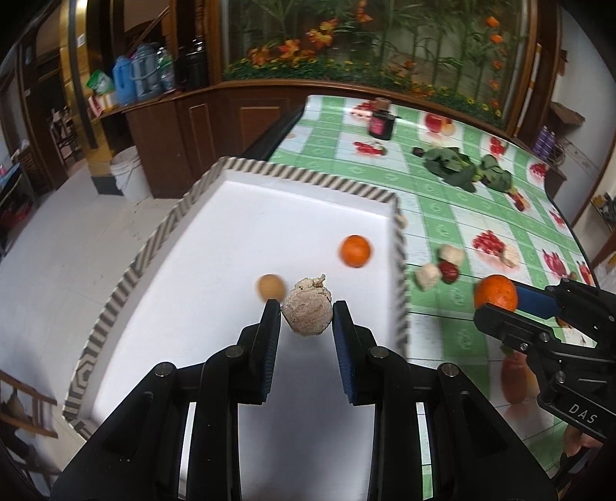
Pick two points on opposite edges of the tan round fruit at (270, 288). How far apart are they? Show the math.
True size: about 2.3 cm
Opposite edges: (256, 288), (285, 288)
Apparent size = 285 - 256 = 29 px
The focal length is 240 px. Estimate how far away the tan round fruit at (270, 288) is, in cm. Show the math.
Distance from the camera = focal length * true size / apparent size = 240 * 2.3 / 29 = 19.0 cm
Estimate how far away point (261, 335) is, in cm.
9.2
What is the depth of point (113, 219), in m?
1.35
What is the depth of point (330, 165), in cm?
37.2
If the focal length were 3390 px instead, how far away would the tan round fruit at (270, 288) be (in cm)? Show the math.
Distance from the camera = focal length * true size / apparent size = 3390 * 2.3 / 29 = 268.9 cm
